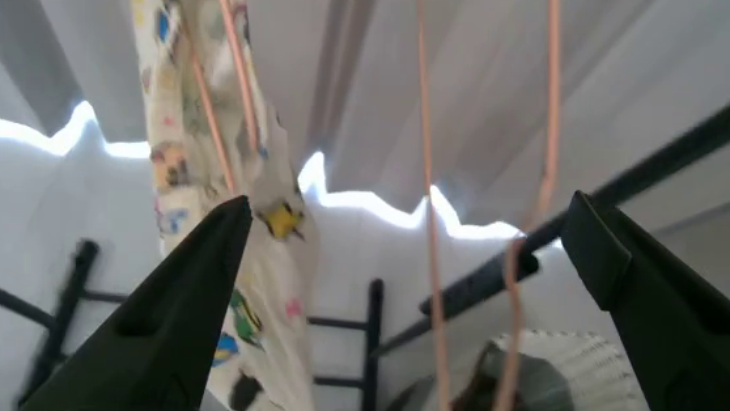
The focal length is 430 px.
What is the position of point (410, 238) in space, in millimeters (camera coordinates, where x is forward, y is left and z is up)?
(1190, -123, -92)

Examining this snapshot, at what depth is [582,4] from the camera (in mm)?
635

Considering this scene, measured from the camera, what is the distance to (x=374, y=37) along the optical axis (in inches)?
28.66

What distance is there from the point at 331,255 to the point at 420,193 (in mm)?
292

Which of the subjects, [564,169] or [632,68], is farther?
[564,169]

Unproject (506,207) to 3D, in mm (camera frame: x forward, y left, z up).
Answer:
(1176, -393, -4)

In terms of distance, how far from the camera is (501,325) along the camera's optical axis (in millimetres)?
1190

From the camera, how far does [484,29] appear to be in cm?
68.9

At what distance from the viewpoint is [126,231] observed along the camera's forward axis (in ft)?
3.341

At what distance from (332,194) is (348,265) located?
0.196 m

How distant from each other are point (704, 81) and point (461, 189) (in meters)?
0.548

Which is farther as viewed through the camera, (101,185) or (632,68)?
(101,185)

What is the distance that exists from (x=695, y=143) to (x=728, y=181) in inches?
39.65

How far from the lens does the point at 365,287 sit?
3.668 feet

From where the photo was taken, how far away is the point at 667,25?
2.124ft

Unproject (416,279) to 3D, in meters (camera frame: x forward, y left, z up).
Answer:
(1.163, -0.139, -0.202)

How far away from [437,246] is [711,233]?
791 mm

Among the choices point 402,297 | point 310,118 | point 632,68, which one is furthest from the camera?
point 402,297

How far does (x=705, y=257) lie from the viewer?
1182 millimetres

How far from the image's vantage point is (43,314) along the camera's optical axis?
0.832 metres

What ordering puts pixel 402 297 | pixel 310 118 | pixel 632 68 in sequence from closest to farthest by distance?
pixel 632 68
pixel 310 118
pixel 402 297

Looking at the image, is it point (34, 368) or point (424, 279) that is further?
point (424, 279)

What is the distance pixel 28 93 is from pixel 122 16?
0.362 metres
